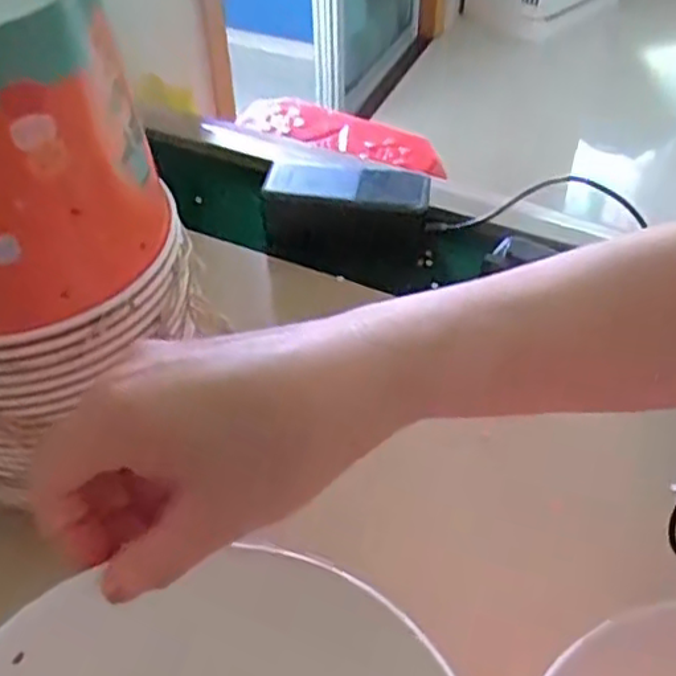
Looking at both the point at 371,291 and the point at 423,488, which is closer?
the point at 423,488

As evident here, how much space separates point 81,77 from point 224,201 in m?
0.363

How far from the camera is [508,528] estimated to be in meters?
0.461

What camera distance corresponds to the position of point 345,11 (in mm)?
2304

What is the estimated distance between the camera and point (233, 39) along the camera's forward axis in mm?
2483

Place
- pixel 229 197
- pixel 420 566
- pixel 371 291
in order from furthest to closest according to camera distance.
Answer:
pixel 229 197 > pixel 371 291 > pixel 420 566

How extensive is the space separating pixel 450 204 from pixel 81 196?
38.7cm

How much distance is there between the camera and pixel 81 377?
38.6 cm

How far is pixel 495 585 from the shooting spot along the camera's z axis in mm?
450

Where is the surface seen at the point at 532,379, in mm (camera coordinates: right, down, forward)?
(70, 15, 278)

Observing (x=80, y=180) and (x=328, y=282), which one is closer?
(x=80, y=180)

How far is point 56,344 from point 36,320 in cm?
1.6

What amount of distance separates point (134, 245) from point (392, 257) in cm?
28.0

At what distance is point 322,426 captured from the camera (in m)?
0.237

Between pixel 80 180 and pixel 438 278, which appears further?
pixel 438 278

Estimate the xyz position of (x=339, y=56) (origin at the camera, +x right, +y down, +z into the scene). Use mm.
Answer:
(4, -851, 2337)

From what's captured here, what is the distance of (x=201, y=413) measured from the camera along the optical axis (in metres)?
0.231

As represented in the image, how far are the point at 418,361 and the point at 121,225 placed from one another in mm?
190

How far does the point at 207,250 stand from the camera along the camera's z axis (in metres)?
0.617

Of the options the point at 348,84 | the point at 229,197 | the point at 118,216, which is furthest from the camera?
the point at 348,84

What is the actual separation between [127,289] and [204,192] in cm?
32.7

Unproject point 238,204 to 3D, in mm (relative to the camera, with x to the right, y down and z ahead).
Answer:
(-88, -119, 692)

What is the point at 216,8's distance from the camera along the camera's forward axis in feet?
4.437
